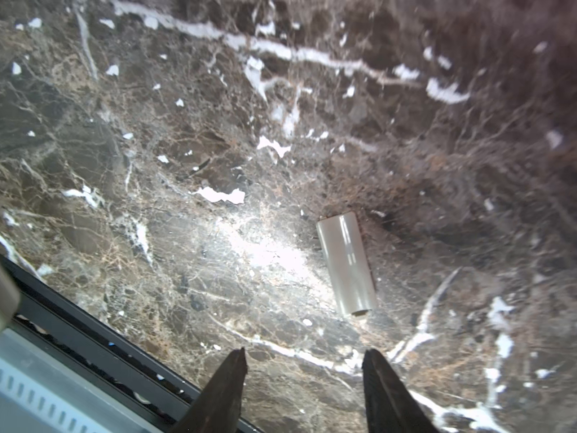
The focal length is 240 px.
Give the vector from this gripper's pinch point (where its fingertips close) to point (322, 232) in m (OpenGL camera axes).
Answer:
(0.016, 0.044, -0.054)

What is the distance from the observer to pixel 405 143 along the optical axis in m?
0.129

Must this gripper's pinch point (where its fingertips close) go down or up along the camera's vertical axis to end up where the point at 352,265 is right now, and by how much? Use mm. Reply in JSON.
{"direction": "up", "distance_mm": 25}

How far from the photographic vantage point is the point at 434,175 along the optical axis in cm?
12.9

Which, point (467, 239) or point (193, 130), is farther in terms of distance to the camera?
point (193, 130)

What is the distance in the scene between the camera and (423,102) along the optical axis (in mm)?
124

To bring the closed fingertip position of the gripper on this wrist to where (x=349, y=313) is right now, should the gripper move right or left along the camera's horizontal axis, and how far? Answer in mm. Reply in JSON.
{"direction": "right", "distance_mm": 35}

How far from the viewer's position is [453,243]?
133 mm

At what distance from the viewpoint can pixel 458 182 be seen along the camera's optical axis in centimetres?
12.7

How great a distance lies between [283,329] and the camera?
166 mm

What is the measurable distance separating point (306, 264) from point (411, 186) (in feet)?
0.248

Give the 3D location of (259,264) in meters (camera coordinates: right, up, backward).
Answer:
(-0.019, -0.030, -0.160)

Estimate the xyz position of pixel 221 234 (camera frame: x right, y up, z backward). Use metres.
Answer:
(-0.043, -0.011, -0.161)

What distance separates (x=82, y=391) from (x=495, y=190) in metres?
0.338

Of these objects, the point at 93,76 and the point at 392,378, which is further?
the point at 93,76

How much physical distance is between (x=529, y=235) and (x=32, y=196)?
12.70 inches

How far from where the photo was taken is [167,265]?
0.573 ft

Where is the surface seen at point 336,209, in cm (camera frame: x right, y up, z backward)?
(2.9, 0.3, -14.4)

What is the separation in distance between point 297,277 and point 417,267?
74 mm

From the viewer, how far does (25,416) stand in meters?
0.234

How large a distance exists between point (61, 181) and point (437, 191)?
0.804 feet

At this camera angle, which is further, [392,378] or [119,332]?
[119,332]

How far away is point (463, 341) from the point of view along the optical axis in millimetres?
142

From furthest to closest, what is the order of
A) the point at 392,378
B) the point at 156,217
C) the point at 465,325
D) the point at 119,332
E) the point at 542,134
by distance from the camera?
the point at 119,332
the point at 156,217
the point at 465,325
the point at 542,134
the point at 392,378

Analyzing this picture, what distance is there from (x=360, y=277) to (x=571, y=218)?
0.114 meters

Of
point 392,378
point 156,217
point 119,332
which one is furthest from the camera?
point 119,332

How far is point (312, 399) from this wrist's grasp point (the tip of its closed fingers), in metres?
0.108
